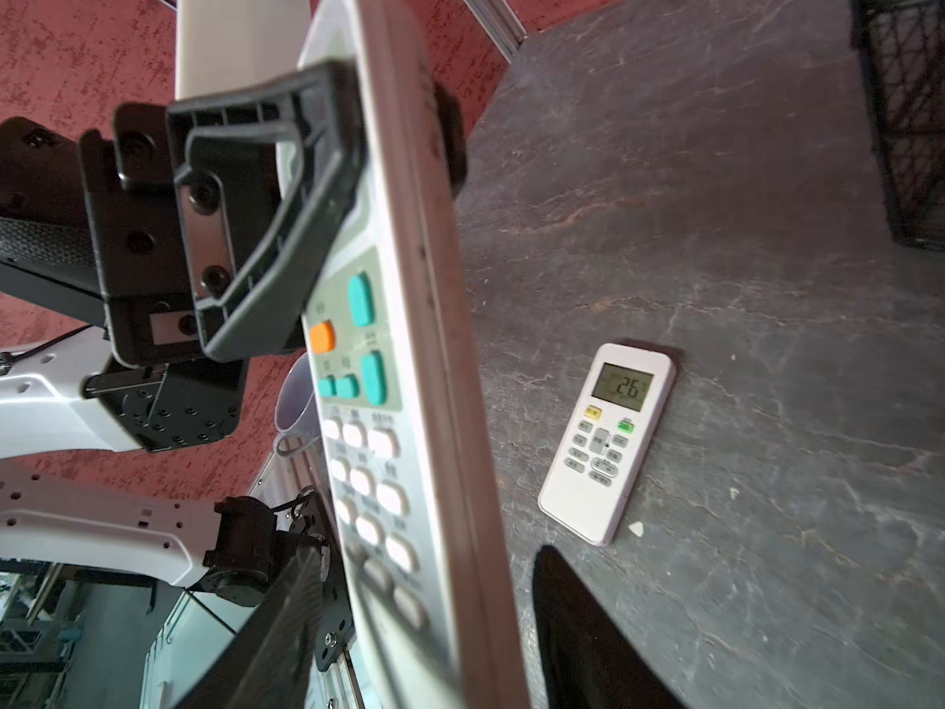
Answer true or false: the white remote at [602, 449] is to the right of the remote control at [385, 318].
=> true
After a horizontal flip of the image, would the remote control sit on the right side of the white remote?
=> yes
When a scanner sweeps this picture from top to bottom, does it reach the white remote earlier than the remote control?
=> no
